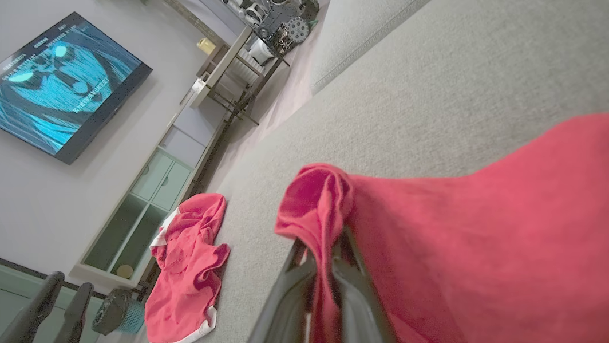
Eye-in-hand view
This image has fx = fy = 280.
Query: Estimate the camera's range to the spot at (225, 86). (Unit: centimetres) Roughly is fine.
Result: 321cm
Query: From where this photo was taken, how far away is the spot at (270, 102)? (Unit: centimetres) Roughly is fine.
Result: 238cm
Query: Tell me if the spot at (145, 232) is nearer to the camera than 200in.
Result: Yes
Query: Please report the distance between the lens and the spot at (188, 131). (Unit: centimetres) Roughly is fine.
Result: 250cm
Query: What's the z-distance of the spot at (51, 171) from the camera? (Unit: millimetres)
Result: 2061mm
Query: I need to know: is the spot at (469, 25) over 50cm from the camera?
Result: No
